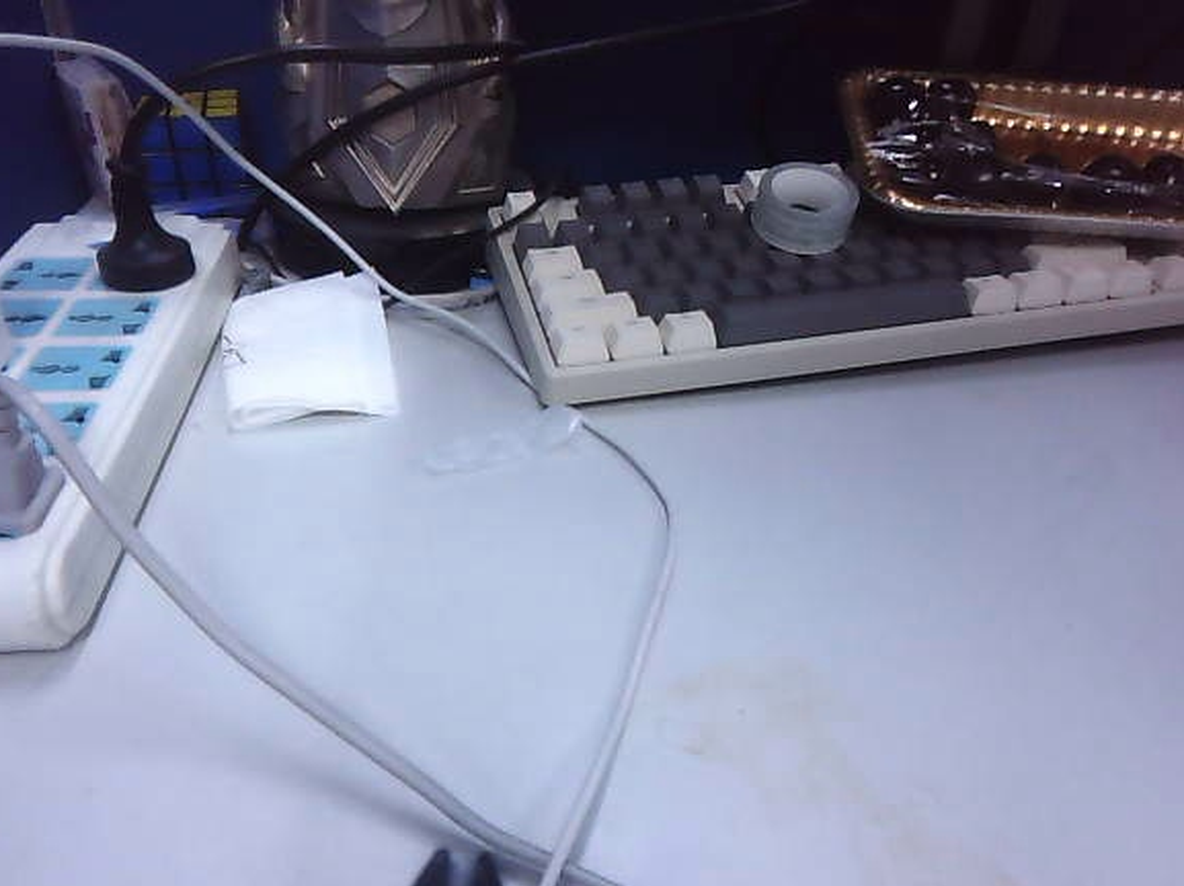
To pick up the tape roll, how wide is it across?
4.6 centimetres
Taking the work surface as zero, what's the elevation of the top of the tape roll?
6.9 centimetres
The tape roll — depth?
43.7 centimetres
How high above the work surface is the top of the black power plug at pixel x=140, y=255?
7.8 centimetres
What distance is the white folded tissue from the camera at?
42.2 centimetres
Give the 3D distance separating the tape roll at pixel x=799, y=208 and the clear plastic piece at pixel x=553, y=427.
16.4 centimetres
